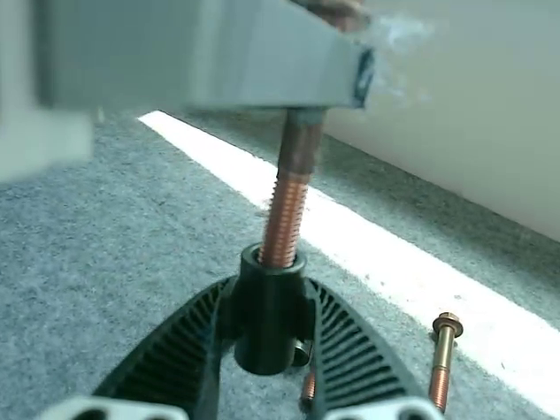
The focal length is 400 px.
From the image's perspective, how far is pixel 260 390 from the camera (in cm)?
23.3

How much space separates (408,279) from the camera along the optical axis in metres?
0.332

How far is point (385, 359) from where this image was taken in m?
0.089

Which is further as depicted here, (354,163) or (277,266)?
(354,163)

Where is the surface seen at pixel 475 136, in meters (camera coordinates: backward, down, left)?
(-0.441, -0.082, -0.218)

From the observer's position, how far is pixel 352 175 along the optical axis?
481mm

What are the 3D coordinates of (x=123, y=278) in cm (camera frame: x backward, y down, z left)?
(-29.4, 5.0, 11.4)

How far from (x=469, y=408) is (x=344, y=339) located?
0.639ft

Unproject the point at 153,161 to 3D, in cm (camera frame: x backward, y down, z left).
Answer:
(-44.7, -5.4, 14.0)

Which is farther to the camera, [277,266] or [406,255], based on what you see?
[406,255]

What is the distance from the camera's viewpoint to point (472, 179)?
45.7 cm

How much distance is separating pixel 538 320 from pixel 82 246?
36.3 cm

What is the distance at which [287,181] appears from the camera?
110 mm

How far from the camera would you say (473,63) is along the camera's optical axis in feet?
1.377

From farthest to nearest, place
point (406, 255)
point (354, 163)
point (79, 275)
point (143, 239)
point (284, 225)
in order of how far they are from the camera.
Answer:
point (354, 163), point (406, 255), point (143, 239), point (79, 275), point (284, 225)

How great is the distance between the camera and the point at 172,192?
0.398 metres

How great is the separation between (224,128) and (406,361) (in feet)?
1.278

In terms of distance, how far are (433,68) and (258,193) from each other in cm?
24.5

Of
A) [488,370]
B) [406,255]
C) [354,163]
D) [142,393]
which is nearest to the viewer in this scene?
[142,393]

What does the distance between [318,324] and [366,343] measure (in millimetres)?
14

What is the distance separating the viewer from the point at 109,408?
0.070m

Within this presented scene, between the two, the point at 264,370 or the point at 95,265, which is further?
the point at 95,265

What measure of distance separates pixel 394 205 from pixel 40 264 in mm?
332
